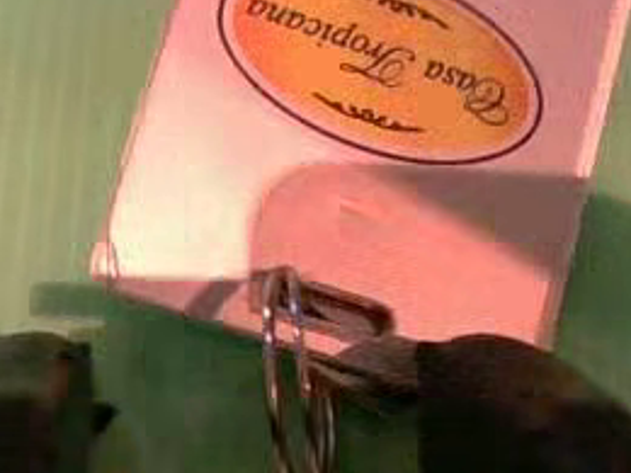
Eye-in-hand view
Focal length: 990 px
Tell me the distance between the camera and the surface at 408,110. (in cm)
From where the picture was taken, the surface at 408,110 is about 11.3 cm away.
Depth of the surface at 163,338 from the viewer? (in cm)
The picture puts the surface at 163,338 at a depth of 10.8 cm.
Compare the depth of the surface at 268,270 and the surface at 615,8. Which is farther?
Ranking the surface at 268,270 and the surface at 615,8 by depth, the farther comes out as the surface at 615,8.
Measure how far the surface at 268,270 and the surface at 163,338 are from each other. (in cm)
Taking depth into account, the surface at 268,270 and the surface at 163,338 are 1.6 cm apart.
